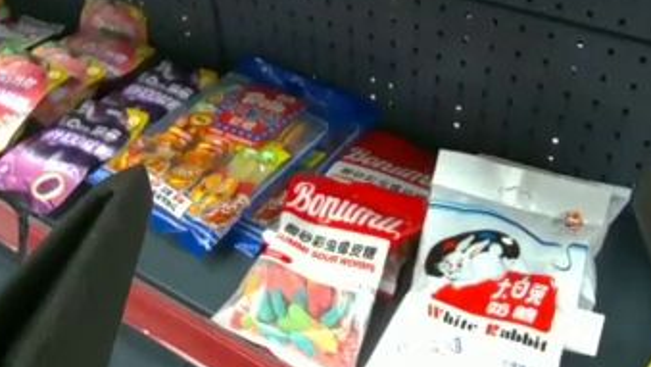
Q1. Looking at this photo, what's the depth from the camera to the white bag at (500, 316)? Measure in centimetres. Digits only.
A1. 45.3

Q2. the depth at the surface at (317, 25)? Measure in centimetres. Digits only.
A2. 64.5

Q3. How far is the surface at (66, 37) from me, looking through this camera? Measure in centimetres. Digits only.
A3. 84.8

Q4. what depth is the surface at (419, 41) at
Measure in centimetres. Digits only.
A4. 58.8

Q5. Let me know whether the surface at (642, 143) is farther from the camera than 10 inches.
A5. yes

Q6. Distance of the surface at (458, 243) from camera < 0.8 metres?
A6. yes

